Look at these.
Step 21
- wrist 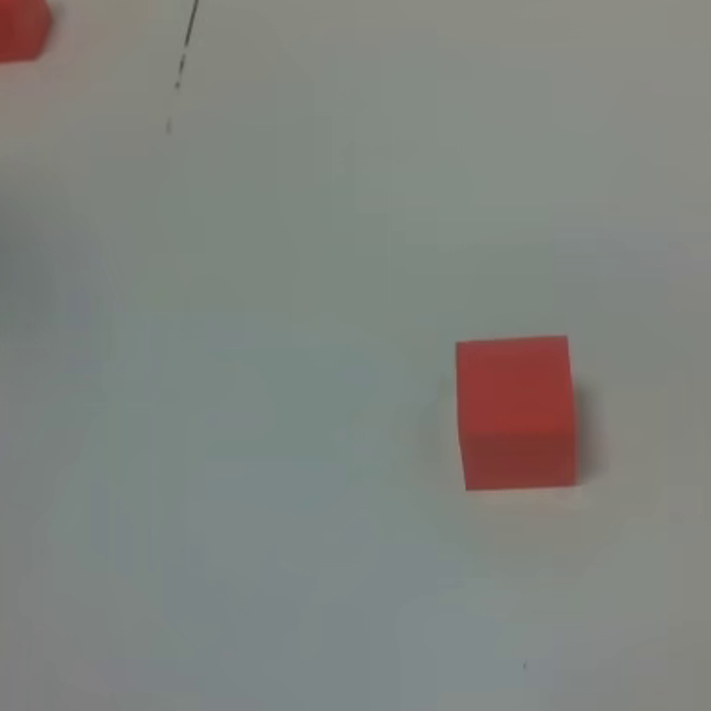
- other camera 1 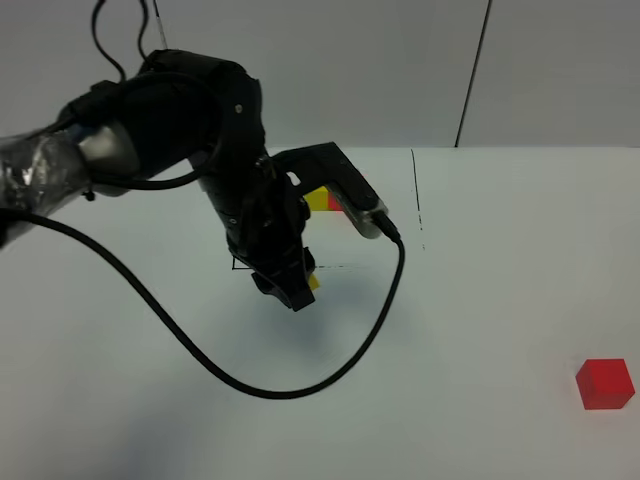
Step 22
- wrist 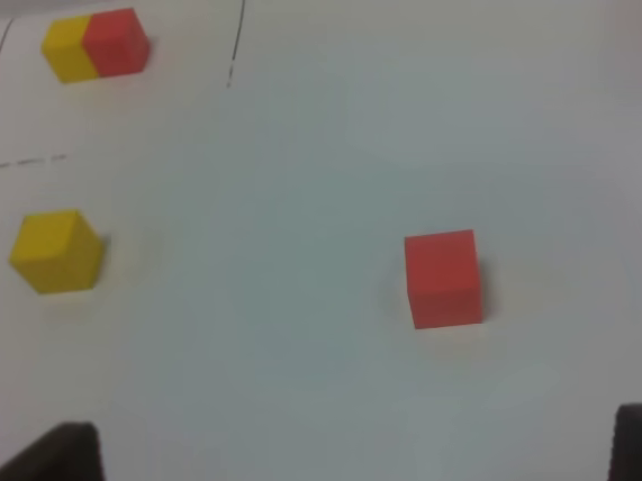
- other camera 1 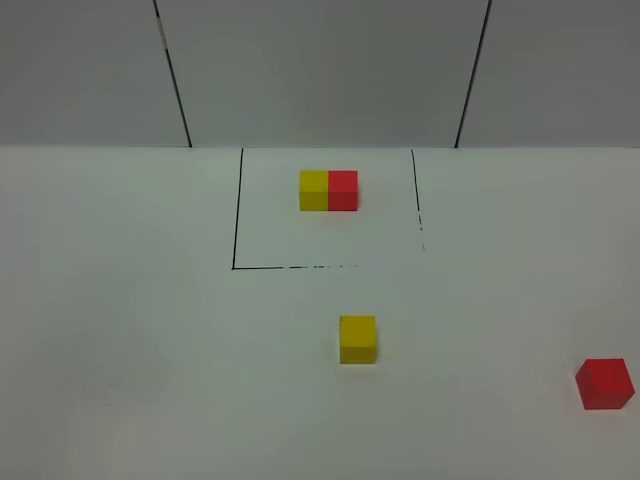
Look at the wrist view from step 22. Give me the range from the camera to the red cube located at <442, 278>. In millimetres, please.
Close to 339 millimeters.
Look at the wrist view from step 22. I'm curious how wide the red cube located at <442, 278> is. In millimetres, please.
Somewhere near 36 millimeters.
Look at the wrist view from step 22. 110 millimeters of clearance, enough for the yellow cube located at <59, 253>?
Yes.
